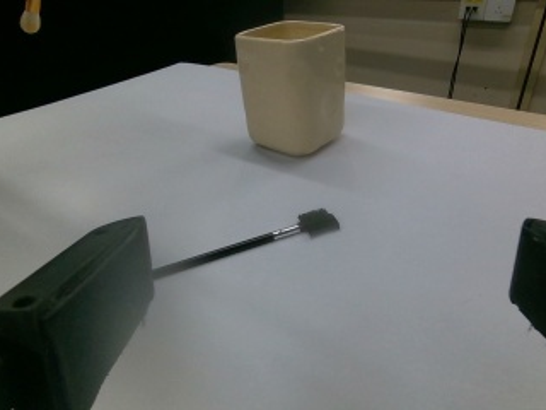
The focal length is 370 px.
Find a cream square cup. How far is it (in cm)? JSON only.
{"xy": [290, 52], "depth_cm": 30.4}
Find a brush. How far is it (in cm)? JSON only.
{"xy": [318, 221], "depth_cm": 28.0}
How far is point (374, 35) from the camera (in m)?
1.52
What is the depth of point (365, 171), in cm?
33.9
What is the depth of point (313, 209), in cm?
29.7
